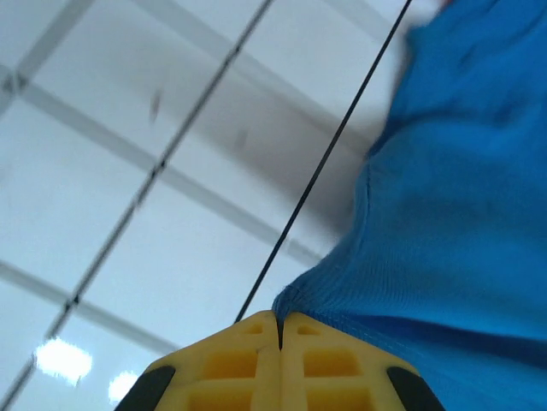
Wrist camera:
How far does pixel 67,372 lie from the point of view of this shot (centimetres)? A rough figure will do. 21cm
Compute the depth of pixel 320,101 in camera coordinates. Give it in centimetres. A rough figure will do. 27cm
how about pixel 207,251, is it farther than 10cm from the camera yes
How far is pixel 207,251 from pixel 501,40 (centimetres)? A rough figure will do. 32cm
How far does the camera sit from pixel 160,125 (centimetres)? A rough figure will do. 23cm
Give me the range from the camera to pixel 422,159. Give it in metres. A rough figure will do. 0.27m
